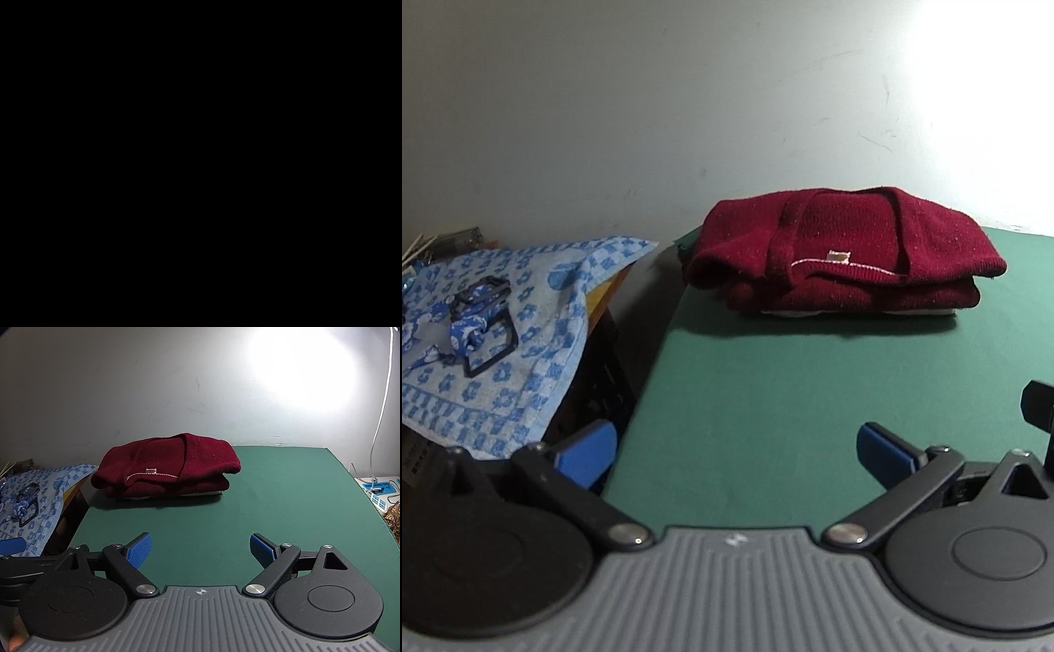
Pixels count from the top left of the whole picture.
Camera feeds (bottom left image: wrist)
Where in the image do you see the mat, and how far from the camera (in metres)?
[274,507], 0.400 metres

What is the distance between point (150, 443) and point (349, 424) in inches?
29.85

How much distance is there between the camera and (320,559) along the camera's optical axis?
0.241 ft

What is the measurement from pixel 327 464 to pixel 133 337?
76.8cm

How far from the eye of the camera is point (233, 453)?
1.217 ft

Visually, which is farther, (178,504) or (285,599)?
(178,504)

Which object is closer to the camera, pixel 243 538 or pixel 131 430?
pixel 243 538

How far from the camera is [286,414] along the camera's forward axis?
0.568 meters

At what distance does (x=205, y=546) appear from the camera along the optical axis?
12.75 inches

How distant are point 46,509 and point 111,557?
528 millimetres

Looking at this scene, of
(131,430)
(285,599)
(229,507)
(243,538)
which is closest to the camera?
(285,599)

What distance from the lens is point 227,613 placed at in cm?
4.7

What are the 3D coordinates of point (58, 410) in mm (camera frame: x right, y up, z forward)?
(-560, 310, 517)

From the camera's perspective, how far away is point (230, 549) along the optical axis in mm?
317

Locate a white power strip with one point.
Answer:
[381,505]

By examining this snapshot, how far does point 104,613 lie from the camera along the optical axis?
0.040 meters

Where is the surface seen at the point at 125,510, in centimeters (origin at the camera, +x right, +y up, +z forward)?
(-17.1, -4.4, 39.5)

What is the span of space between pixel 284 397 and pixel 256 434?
170mm

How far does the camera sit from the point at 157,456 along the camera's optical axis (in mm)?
385
